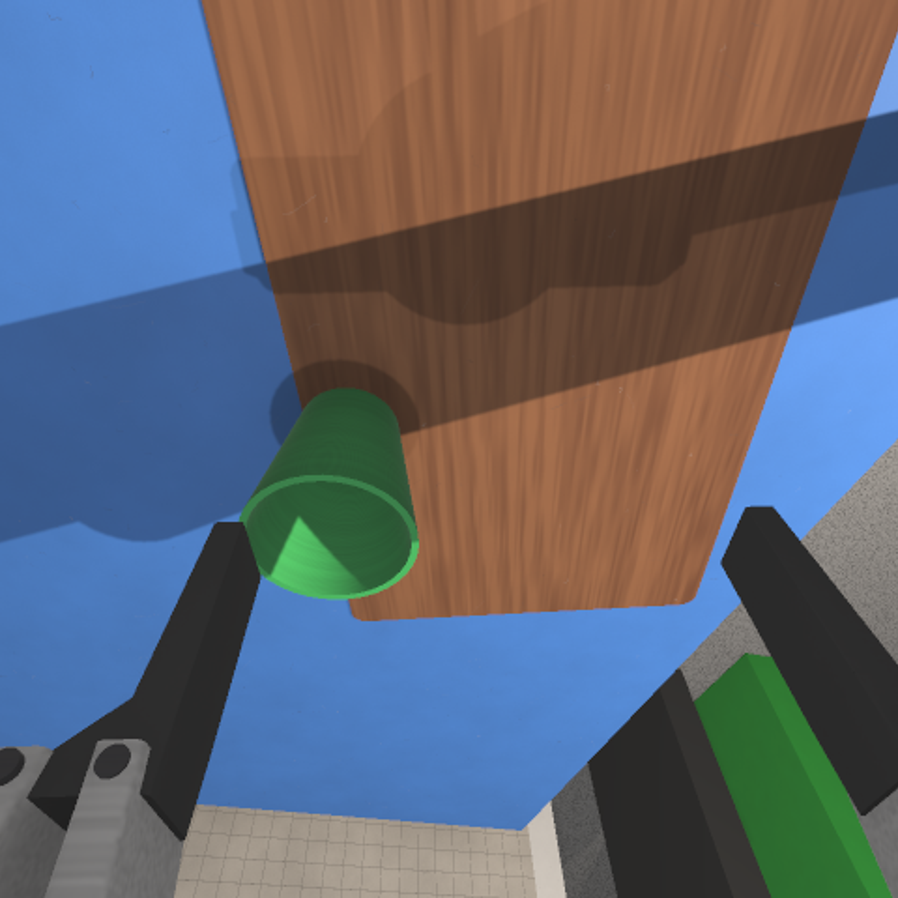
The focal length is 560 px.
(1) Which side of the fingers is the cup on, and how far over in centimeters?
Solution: left: 6.0 centimeters
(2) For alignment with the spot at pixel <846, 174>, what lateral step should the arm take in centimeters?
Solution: right: 15.1 centimeters
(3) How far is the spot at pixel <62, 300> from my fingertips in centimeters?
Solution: 22.9 centimeters
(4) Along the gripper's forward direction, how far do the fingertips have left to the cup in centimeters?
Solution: 11.1 centimeters
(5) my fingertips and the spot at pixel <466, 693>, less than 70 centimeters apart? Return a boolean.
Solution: true
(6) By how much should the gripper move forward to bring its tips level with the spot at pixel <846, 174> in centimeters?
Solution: 14.9 centimeters
